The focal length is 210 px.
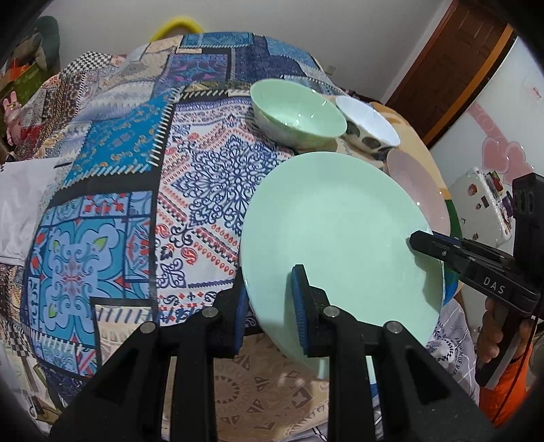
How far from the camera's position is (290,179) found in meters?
0.14

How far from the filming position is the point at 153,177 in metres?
0.20

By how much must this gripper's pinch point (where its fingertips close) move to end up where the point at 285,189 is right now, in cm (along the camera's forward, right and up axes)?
(0.8, 0.9, 5.5)

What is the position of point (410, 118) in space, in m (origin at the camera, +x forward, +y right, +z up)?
(1.542, 1.349, 0.993)

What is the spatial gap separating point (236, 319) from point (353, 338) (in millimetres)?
46

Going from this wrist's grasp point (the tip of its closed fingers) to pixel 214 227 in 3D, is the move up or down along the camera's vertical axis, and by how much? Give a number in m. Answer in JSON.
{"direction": "up", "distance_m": 0.028}

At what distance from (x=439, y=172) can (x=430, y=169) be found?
0.120 feet

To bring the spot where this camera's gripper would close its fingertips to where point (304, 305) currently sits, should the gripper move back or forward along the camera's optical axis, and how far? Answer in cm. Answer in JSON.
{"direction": "back", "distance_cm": 4.6}

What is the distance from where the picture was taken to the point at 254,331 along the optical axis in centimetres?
15.1

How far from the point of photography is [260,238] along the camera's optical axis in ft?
0.39

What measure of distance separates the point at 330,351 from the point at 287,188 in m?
0.10

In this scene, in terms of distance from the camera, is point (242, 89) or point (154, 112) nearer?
point (154, 112)

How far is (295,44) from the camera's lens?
3.728ft

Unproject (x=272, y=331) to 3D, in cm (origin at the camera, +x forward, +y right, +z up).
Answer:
(9.4, 0.0, -5.6)

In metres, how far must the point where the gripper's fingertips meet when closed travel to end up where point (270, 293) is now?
0.03

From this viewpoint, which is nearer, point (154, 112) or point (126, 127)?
point (126, 127)

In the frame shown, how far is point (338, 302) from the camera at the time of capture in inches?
4.87

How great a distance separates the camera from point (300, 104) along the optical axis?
0.29 meters

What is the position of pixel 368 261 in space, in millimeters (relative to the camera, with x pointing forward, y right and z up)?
(145, 73, -32)

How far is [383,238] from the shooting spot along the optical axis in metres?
0.16

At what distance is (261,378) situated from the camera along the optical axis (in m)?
0.13

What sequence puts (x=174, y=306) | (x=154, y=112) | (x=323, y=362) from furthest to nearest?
1. (x=154, y=112)
2. (x=174, y=306)
3. (x=323, y=362)

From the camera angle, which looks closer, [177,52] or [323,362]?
[323,362]

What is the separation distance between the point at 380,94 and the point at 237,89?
2.26 meters

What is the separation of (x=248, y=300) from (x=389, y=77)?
7.909 ft

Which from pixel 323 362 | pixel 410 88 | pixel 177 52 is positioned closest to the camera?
pixel 323 362

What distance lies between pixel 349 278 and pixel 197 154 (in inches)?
8.18
